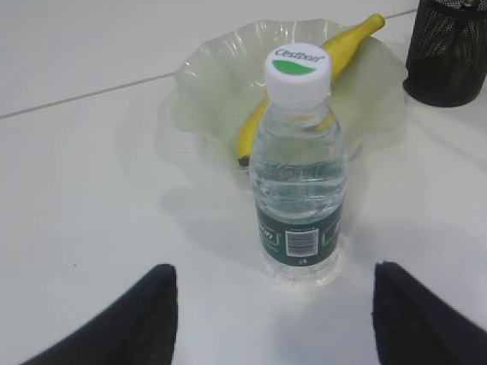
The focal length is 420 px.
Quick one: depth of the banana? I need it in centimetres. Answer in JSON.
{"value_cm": 41.1}
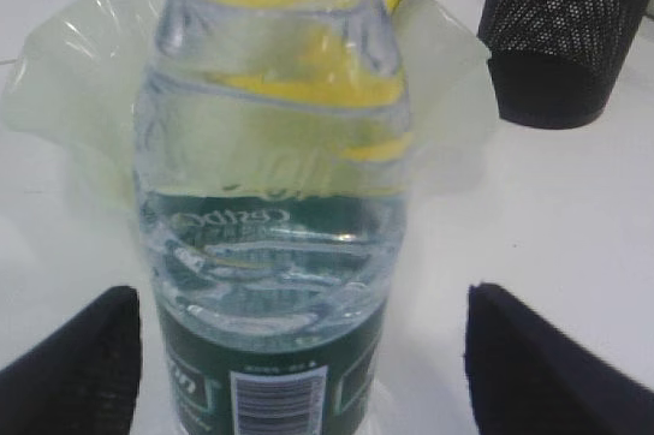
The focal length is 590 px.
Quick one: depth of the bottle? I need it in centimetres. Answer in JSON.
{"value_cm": 35.0}
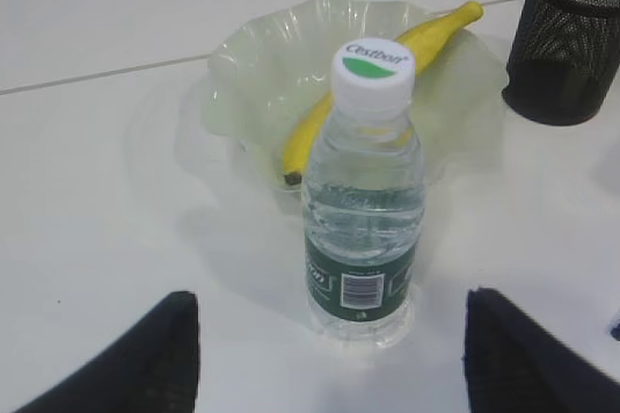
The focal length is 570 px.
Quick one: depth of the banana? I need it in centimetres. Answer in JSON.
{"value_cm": 43.0}
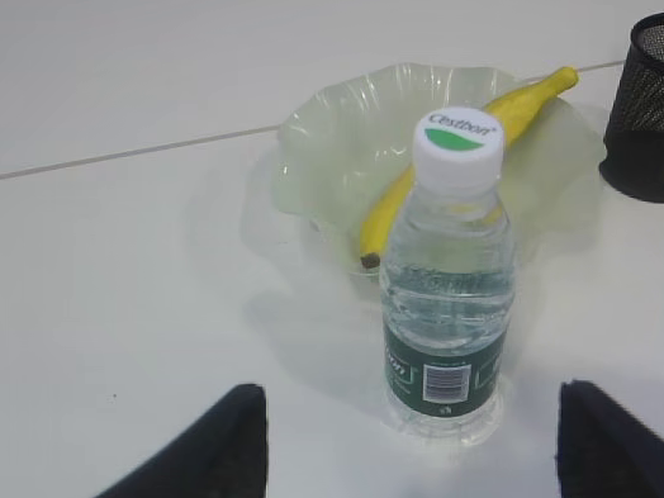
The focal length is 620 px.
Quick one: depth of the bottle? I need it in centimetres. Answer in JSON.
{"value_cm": 24.0}
